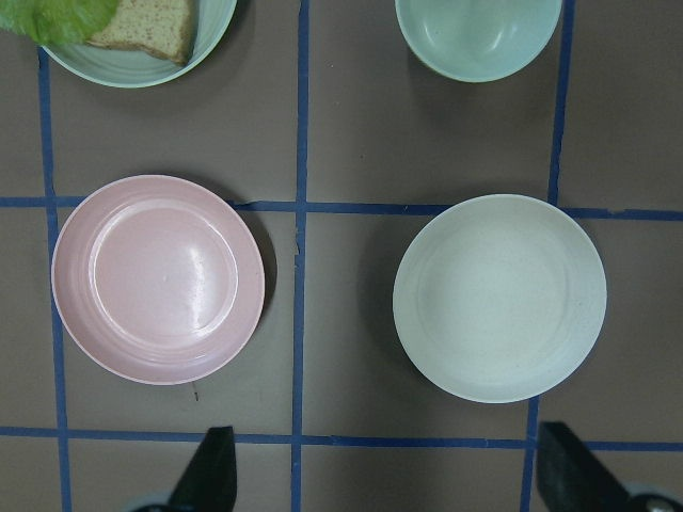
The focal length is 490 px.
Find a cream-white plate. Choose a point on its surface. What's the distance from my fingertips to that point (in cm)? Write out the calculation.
Where the fingertips would meet: pixel (382, 434), depth ~ 16.0 cm
Cream-white plate: pixel (498, 297), depth ~ 48.9 cm
Ahead = object depth - fingertip depth = 48.9 - 16.0 = 32.9 cm
Right of the fingertips ~ 13.9 cm
Down from the fingertips ~ -1.7 cm
Straight-line distance = sqrt(ahead**2 + right**2 + down**2) = sqrt(32.9**2 + 13.9**2 + (-1.7)**2) = 35.8 cm
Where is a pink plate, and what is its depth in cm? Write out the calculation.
Position in the image: (157, 278)
Edge pixels: (51, 280), (264, 280)
Apparent span = 264 - 51 = 213 px
True span ~ 20.7 cm
Depth = focal length * true span / apparent span = 490 * 20.7 / 213 = 47.6 cm
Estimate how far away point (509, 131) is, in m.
0.472
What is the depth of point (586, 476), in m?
0.117
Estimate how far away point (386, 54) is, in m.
0.463
